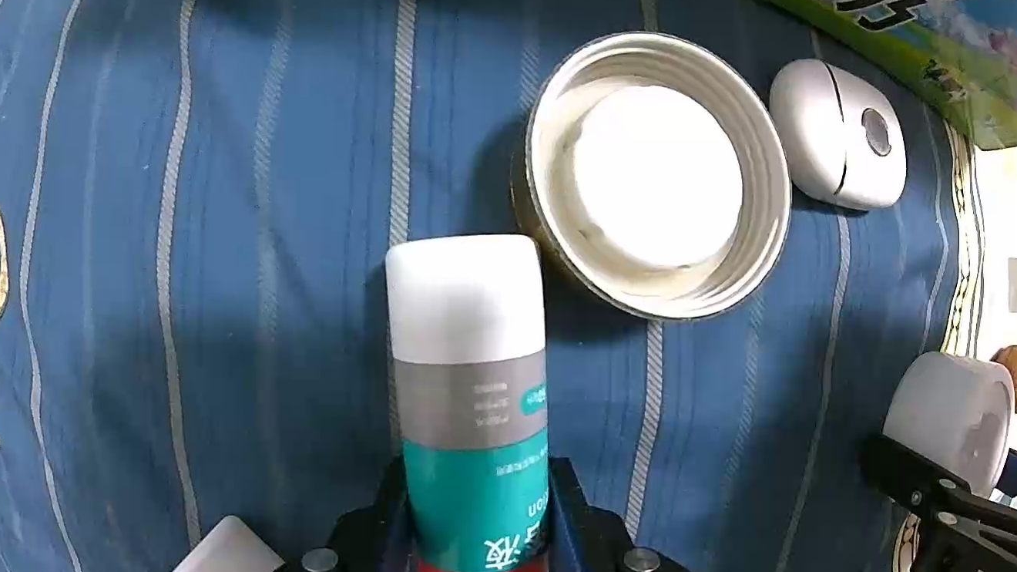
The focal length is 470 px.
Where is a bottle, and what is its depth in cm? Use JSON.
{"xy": [466, 318], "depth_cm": 8.9}
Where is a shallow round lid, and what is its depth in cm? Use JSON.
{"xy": [655, 165], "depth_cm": 9.5}
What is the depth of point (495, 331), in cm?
9.0
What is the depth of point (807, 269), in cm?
11.7
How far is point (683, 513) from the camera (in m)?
0.127
